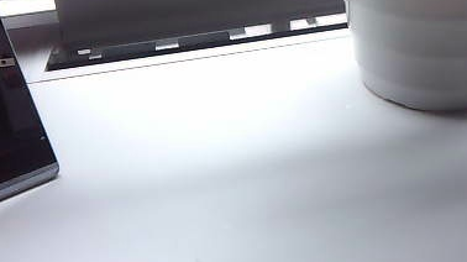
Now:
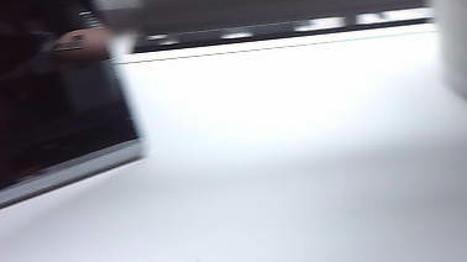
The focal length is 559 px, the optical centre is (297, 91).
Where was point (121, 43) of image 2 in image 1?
[36, 61]
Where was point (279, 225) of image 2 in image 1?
[204, 236]
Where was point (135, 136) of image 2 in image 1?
[51, 156]
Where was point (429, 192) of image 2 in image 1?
[351, 192]
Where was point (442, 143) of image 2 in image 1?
[363, 144]
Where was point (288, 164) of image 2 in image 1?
[213, 175]
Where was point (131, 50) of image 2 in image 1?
[46, 67]
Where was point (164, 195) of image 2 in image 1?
[84, 215]
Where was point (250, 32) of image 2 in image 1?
[178, 43]
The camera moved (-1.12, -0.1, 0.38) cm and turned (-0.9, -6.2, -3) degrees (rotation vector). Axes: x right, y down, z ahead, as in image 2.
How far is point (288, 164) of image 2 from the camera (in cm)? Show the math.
In image 1: (213, 175)
Lens distortion: small
Corrected for the turn = (213, 175) rotated by (0.9, 6.2, 3) degrees = (270, 162)
Disparity in x = 270 - 288 = -18 px
Pixels from centre = 270 - 297 = -27 px
Depth = (focal length * move right - pixels from centre * move ahead) / disparity = (559 * (-1.12) - (-27) * 0.38) / (-18) = (-626.08 - (-10.26)) / (-18) = -615.82 / (-18) = 34.2 cm
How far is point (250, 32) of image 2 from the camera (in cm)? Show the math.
In image 1: (178, 43)
Lens distortion: small
Corrected for the turn = (178, 43) rotated by (0.9, 6.2, 3) degrees = (243, 31)
Disparity in x = 243 - 250 = -7 px, too small to triangulate
Depth by eye ~ 53.6 cm
